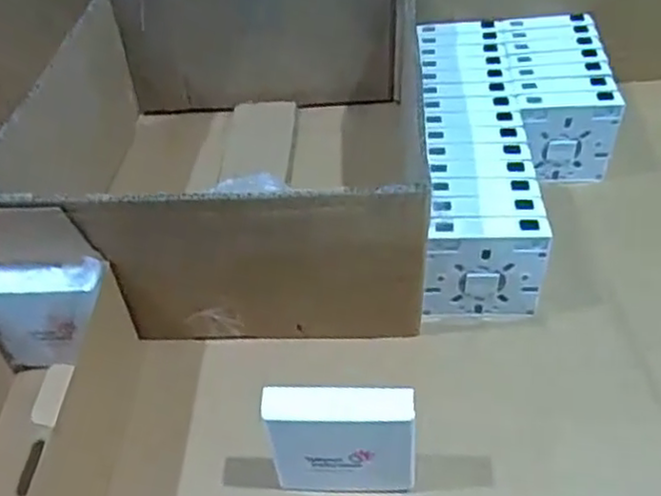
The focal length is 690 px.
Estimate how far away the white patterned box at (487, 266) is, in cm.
51.1
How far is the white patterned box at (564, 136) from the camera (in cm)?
61.1
